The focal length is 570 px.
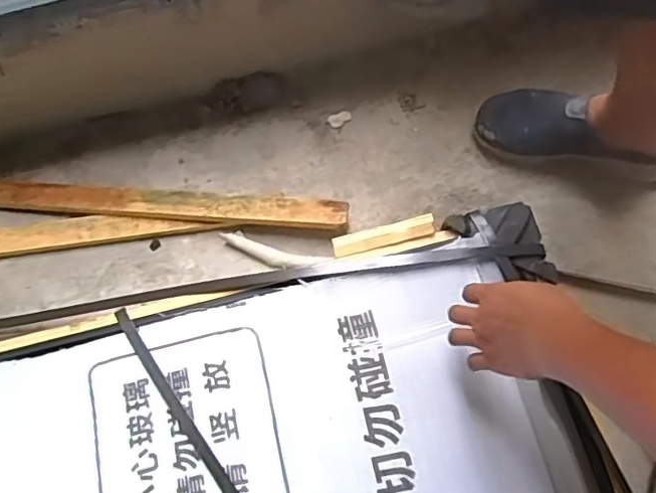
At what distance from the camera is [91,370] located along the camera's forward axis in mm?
731

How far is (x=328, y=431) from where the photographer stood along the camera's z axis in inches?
27.04

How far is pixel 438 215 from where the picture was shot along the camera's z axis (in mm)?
827

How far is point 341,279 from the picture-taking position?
0.73m

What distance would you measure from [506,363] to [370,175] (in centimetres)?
39.8

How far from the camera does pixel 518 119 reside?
0.80 meters

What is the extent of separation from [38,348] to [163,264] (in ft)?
0.64

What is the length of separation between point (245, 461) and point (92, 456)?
0.19 meters

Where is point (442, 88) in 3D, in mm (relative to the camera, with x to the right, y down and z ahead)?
(181, -250, 895)

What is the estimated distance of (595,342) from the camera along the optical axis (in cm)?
42.8

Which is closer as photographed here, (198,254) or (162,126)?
(198,254)

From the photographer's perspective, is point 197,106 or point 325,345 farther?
point 197,106

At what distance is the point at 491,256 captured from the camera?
28.91 inches

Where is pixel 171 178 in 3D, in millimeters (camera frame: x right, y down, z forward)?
(-239, -104, 874)

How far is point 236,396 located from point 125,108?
1.666 ft

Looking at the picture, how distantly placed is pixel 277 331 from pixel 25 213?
45.5 cm

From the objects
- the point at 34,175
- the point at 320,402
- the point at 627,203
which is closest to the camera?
the point at 320,402

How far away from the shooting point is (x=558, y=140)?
76.2cm

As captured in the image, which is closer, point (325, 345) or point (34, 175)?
point (325, 345)

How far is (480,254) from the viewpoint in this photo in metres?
0.74

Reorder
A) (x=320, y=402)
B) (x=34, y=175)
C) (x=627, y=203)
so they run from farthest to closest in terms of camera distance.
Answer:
(x=34, y=175) → (x=627, y=203) → (x=320, y=402)

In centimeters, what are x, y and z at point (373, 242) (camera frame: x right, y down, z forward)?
(6.0, -0.5, 75.3)

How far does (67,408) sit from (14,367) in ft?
0.29
